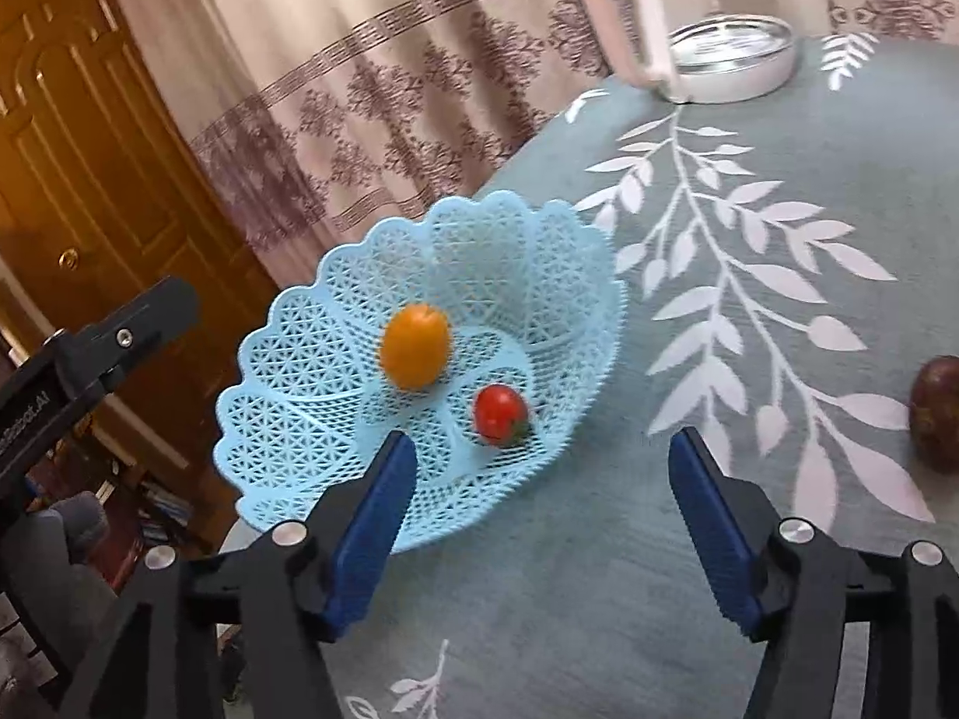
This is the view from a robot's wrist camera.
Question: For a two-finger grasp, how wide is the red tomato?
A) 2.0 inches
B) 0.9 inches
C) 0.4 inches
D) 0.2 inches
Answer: B)

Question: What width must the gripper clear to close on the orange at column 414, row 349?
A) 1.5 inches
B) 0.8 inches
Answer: A)

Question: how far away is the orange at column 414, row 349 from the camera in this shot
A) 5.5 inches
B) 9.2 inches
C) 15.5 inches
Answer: B)

